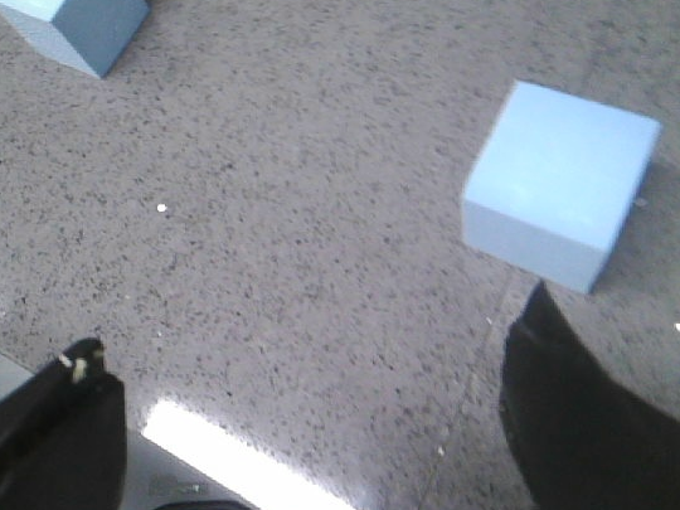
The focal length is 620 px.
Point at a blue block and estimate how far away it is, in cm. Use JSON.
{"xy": [554, 179], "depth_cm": 25.3}
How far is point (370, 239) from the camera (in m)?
0.323
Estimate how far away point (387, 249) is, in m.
0.319
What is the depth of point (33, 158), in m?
0.402
